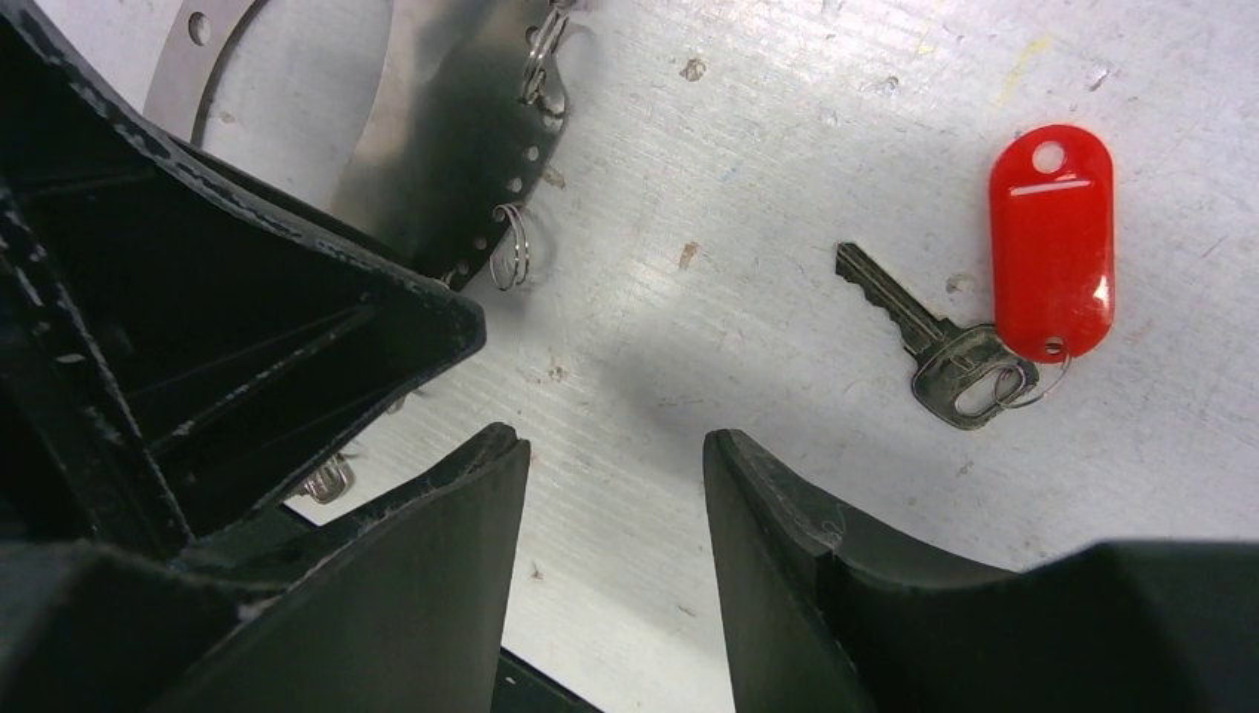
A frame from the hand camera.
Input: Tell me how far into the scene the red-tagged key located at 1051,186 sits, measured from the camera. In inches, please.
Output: 5.1 in or so.
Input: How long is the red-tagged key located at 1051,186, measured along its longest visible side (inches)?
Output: Looks like 1.9 in.
